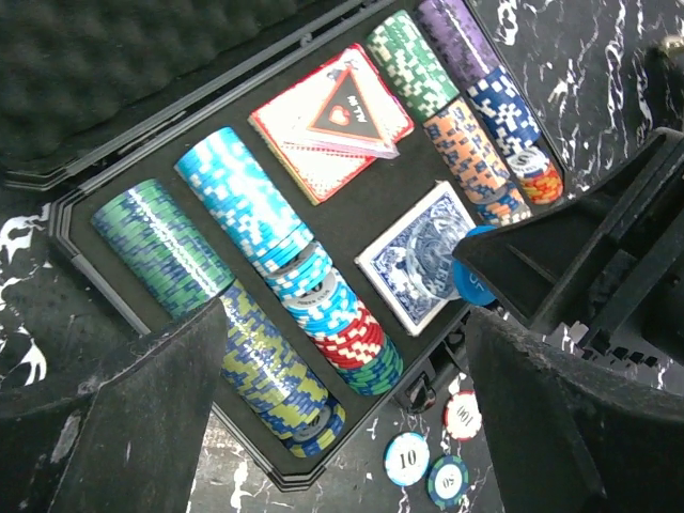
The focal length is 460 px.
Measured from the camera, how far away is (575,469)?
0.077m

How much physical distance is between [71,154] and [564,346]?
430 mm

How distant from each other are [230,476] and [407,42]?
308 mm

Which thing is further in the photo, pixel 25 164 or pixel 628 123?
pixel 628 123

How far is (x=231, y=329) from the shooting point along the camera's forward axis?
0.792ft

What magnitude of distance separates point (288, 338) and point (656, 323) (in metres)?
0.183

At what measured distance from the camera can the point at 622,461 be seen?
63 mm

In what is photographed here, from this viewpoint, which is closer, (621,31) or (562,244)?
(562,244)

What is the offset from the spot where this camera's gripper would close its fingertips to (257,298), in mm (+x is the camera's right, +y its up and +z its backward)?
(-48, -5, -115)

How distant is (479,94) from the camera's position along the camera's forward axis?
0.338 meters

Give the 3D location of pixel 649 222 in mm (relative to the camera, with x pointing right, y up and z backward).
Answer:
(126, 14, -185)

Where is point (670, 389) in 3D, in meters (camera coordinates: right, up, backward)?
(0.369, -0.149, -0.505)

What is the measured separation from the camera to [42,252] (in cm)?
26.5

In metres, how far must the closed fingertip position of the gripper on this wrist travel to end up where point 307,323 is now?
0.125

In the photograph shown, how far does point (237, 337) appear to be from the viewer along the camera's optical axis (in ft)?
0.796

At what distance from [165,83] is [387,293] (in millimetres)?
177

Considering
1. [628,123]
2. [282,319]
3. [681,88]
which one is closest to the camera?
[282,319]

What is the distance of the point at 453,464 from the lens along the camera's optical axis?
371mm

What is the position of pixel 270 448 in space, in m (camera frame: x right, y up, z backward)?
(-0.040, -0.109, -0.262)

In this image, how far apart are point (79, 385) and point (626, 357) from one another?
0.219 meters

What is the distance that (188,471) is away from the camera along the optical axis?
11.7 centimetres

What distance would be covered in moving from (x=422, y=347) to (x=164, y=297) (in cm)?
16.6

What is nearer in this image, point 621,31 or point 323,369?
point 323,369

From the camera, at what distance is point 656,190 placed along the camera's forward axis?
0.178 metres

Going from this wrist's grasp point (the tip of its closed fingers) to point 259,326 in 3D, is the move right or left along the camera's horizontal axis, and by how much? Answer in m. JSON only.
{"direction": "left", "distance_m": 0.045}

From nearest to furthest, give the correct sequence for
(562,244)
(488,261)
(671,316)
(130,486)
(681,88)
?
(130,486) → (671,316) → (562,244) → (488,261) → (681,88)

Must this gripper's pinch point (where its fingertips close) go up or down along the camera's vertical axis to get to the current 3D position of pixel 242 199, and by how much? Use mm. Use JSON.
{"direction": "up", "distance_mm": 50}
